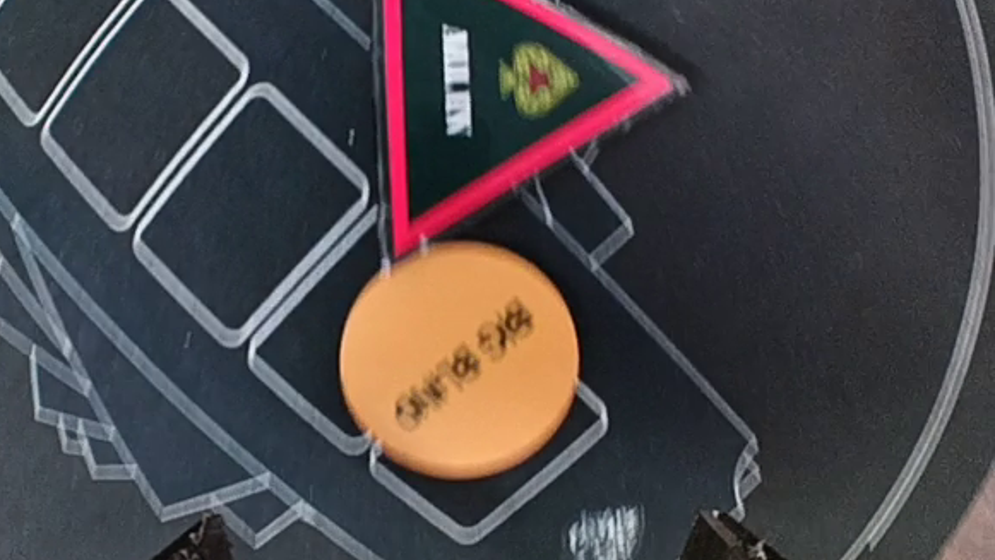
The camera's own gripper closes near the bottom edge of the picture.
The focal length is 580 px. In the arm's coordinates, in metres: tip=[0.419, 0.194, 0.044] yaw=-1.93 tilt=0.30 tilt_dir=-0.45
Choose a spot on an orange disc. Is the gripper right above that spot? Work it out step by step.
Orange disc: at (459, 353)
Spot straight below the gripper: (460, 479)
Gap right in the image ≈ 0.000 m
Gap up in the image ≈ 0.030 m
Image right, in the arm's axes = (cos(yaw), sin(yaw)) = (cos(-1.93), sin(-1.93)) = (-0.352, -0.936)
Image up, in the arm's axes = (-sin(yaw), cos(yaw)) = (0.936, -0.352)
Move = gap right · image right + gap up · image up = 0.000 · (-0.352, -0.936) + 0.030 · (0.936, -0.352) = (0.028, -0.011) m
Goal = tip + move = (0.419, 0.194) + (0.028, -0.011) = (0.447, 0.183) m
Length of the move = √(0.028² + (-0.011)²) = 0.030 m
Lined up (within 0.02 m)? 0.030 ≥ 0.02, so no
